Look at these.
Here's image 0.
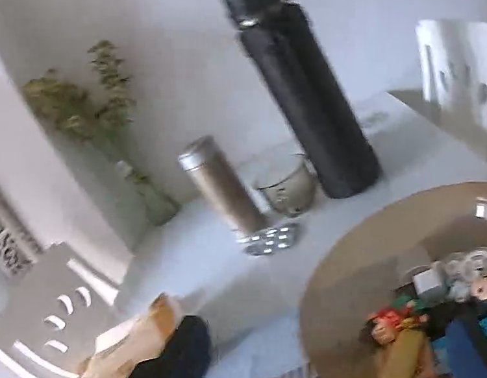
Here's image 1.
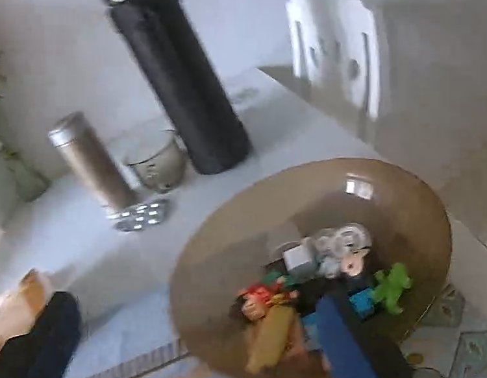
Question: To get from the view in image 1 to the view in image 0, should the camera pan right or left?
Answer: left

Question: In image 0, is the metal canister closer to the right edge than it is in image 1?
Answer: yes

